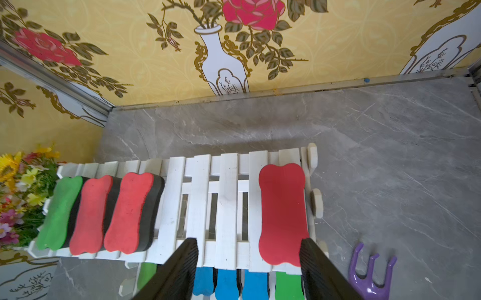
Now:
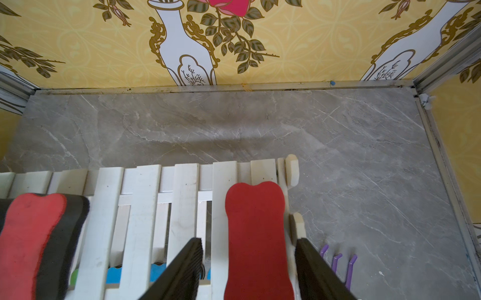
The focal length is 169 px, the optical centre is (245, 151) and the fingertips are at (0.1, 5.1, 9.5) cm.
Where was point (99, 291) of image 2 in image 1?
[173, 239]
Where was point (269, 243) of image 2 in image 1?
[292, 208]
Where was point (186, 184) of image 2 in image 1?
[229, 168]
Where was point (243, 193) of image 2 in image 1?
[272, 171]
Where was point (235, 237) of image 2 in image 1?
[266, 203]
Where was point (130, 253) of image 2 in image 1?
[192, 217]
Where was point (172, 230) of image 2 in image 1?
[220, 201]
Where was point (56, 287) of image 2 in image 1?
[148, 233]
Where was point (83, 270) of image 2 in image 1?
[163, 225]
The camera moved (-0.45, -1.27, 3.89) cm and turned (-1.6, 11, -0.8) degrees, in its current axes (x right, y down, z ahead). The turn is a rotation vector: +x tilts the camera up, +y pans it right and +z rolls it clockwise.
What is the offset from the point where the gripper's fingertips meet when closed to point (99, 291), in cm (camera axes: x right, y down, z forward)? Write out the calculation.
In image 1: (173, 239)
Lens distortion: small
Corrected for the turn = (173, 239) rotated by (1.6, -11, 0.8) degrees = (131, 241)
Disparity in y = 241 - 291 = -50 px
Pixels from centre = 241 - 151 = 90 px
Depth = (focal length * move down - pixels from centre * move ahead) / disparity = (169 * (-1.27) - 90 * 3.89) / (-50) = (-214.63 - 350.1) / (-50) = -564.73 / (-50) = 11.3 cm
Right of the camera ~ -9.8 cm
Down from the camera ~ 8.8 cm
From the fingertips = (right, down, depth) - fingertips = (-9.8, 8.8, 11.3) - (0.1, 5.1, 9.5) = (-9.9, 3.7, 1.8) cm
Between the fingers? no
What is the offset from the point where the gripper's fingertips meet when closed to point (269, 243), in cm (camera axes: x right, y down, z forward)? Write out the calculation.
In image 1: (292, 208)
Lens distortion: small
Corrected for the turn = (292, 208) rotated by (1.6, -11, 0.8) degrees = (257, 201)
Disparity in y = 201 - 243 = -42 px
Pixels from centre = 201 - 151 = 50 px
Depth = (focal length * move down - pixels from centre * move ahead) / disparity = (169 * (-1.27) - 50 * 3.89) / (-42) = (-214.63 - 194.5) / (-42) = -409.13 / (-42) = 9.7 cm
Right of the camera ~ 1.4 cm
Down from the camera ~ 5.0 cm
From the fingertips = (right, down, depth) - fingertips = (1.4, 5.0, 9.7) - (0.1, 5.1, 9.5) = (1.3, -0.1, 0.2) cm
Between the fingers? yes
